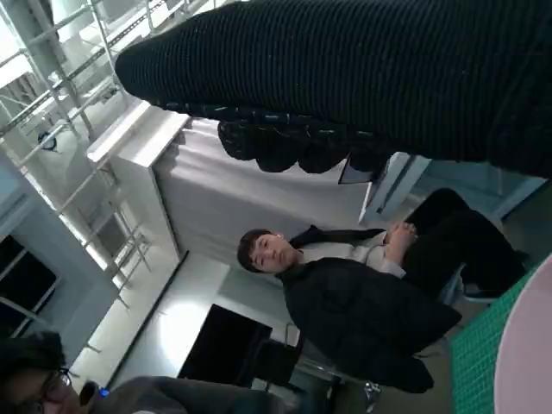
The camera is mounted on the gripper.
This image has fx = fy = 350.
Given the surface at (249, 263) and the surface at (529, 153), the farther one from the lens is the surface at (249, 263).
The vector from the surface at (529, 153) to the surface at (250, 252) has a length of 1.28 metres.
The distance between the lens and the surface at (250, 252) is 1.32 metres.
